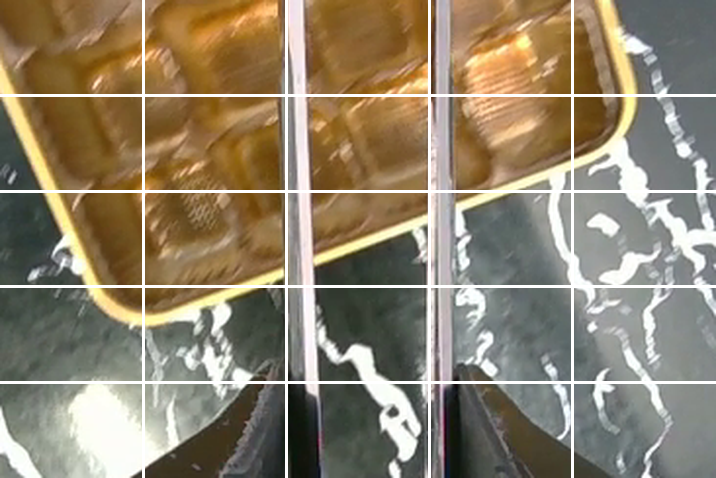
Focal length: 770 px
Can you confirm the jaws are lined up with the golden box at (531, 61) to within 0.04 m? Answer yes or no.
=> no
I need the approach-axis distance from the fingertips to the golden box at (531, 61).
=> 0.161 m
